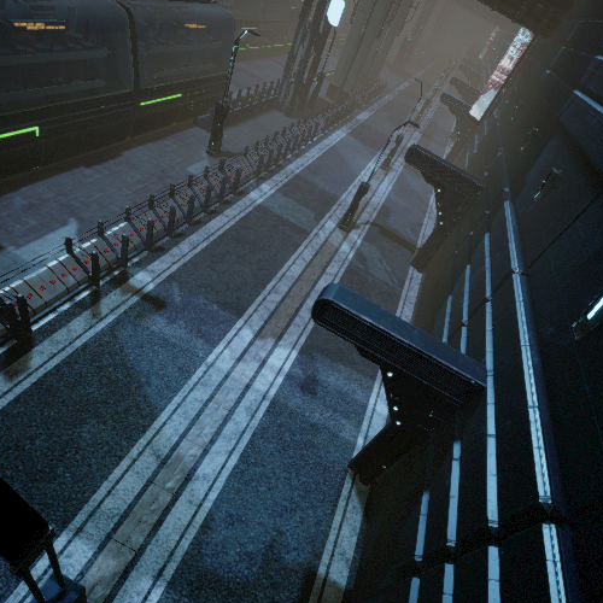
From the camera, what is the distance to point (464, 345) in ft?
30.6

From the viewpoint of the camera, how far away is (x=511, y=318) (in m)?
7.62

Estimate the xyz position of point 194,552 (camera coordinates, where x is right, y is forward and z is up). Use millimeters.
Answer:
(-2206, 7778, -5243)

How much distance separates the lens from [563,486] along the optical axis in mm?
4564

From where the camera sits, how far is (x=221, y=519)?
8395mm

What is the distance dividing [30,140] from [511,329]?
1582cm

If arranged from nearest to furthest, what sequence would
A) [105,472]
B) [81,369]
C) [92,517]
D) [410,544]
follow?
[410,544]
[92,517]
[105,472]
[81,369]

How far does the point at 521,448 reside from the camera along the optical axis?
5213mm

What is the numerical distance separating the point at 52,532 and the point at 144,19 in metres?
21.0

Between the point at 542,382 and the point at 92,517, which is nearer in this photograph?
the point at 542,382

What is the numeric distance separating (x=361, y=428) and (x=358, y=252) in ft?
31.6

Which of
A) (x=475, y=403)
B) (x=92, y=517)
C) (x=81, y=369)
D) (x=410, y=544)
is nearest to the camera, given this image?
(x=410, y=544)

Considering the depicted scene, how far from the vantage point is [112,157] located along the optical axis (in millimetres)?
16988

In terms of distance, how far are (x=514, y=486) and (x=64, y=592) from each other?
20.0 ft

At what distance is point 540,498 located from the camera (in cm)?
440

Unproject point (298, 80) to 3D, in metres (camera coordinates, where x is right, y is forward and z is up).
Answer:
(-0.12, 26.77, 14.58)

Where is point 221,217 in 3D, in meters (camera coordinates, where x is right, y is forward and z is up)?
(-3.33, 16.70, 3.46)

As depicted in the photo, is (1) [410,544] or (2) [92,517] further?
(2) [92,517]

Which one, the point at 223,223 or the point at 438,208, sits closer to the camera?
the point at 223,223

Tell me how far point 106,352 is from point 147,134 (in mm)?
15042

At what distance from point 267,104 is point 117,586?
27647mm

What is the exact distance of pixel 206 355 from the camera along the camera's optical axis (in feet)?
37.5

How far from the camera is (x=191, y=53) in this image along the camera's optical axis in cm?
2234
